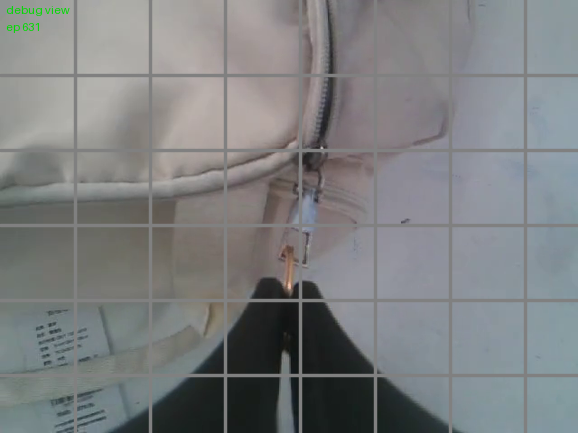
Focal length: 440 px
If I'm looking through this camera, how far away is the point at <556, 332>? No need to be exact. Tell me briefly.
It's 337 millimeters away.

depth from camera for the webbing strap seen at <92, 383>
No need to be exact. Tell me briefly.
I'd say 279 millimeters.

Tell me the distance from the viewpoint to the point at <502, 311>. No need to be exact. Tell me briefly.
Somewhere near 332 millimeters.

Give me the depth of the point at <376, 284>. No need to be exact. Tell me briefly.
319 millimeters, roughly.

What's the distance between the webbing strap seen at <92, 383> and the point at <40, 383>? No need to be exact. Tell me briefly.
Close to 29 millimeters.

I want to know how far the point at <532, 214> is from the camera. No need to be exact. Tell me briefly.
Approximately 346 millimeters.

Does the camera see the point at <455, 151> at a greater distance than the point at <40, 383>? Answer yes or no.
yes

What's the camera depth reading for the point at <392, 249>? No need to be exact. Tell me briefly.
Somewhere near 324 millimeters.

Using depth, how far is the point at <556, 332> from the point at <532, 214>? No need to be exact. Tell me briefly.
Roughly 90 millimeters.

